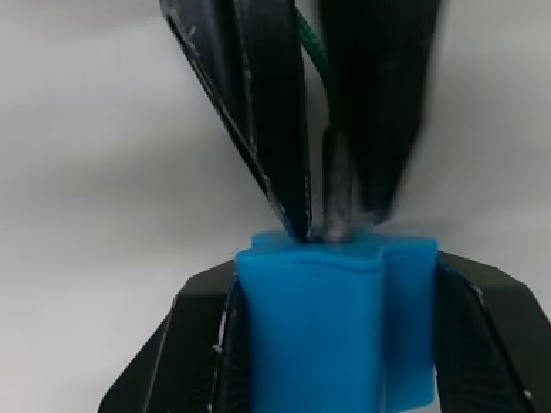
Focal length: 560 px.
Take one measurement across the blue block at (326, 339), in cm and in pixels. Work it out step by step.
True size: about 2.9 cm
Endpoints: (250, 337), (432, 344)
Apparent size = sqrt((432 - 250)^2 + (344 - 337)^2) = 182 px
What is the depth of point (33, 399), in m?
0.107
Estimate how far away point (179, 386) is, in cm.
6.4
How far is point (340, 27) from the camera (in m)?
0.082
